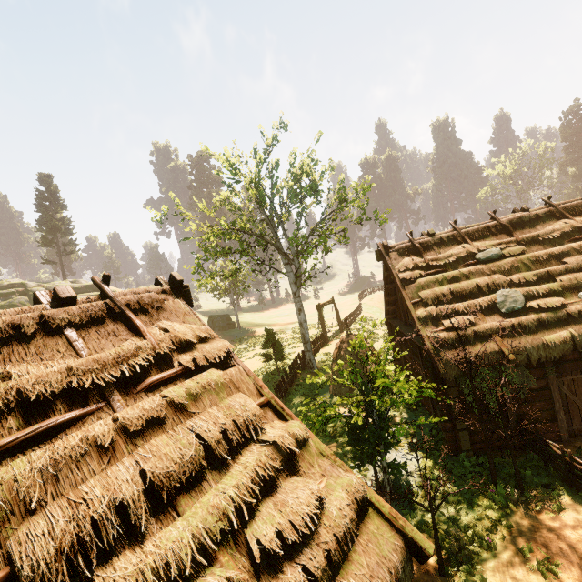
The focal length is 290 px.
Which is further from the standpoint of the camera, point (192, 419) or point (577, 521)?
point (577, 521)

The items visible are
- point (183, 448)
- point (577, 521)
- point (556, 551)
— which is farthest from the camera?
point (577, 521)

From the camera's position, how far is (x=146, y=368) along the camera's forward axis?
4.66 meters

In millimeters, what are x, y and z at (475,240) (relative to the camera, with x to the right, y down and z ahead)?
(8058, -2209, 12734)

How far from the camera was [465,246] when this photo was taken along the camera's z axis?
1248 cm

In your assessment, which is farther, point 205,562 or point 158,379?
point 158,379

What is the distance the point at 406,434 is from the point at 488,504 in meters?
4.00

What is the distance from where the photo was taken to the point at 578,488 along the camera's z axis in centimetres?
757

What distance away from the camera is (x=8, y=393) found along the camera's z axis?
348 cm

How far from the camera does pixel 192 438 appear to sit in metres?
3.86

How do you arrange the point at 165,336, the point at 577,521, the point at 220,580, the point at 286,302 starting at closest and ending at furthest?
the point at 220,580
the point at 165,336
the point at 577,521
the point at 286,302

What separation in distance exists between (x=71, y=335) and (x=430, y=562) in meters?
9.27

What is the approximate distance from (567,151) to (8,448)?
81315 millimetres

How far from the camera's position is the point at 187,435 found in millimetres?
3883

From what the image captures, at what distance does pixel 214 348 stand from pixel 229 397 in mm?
992

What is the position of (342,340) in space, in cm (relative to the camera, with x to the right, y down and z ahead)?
(291, 280, 1647)

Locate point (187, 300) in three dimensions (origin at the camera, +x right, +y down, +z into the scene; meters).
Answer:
(-2.39, 0.22, 6.75)

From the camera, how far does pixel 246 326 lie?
1804 inches

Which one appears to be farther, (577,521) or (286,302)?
(286,302)

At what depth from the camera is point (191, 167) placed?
7831 cm

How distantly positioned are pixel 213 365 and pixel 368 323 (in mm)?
31152

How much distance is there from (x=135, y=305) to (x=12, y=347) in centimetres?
181

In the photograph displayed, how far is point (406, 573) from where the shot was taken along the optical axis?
3.82 m
